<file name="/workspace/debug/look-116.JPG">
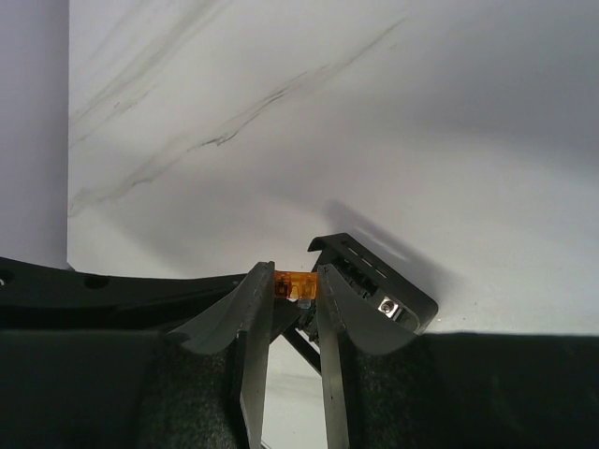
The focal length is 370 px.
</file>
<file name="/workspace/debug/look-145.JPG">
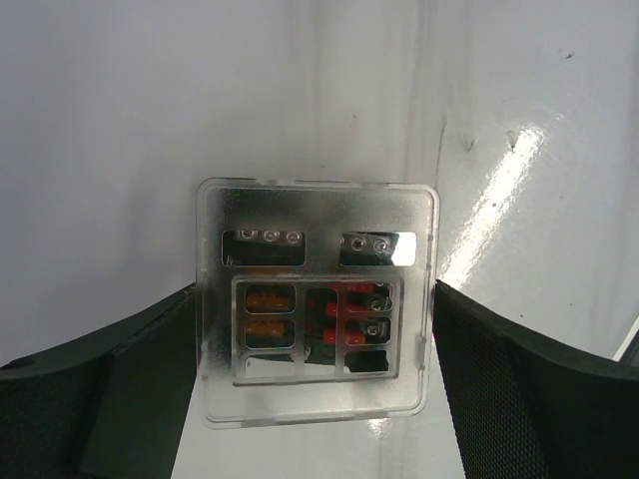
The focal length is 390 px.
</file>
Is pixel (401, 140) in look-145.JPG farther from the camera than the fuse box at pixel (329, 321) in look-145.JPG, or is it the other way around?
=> Pixel (401, 140) in look-145.JPG lies farther out.
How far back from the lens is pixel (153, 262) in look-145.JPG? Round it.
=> 20 cm from the camera.
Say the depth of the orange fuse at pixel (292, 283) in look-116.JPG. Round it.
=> Somewhere near 15 cm.
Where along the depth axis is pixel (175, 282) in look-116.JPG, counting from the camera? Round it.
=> About 15 cm.
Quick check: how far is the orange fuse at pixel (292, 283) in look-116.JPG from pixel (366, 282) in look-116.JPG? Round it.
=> The distance is about 10 cm.
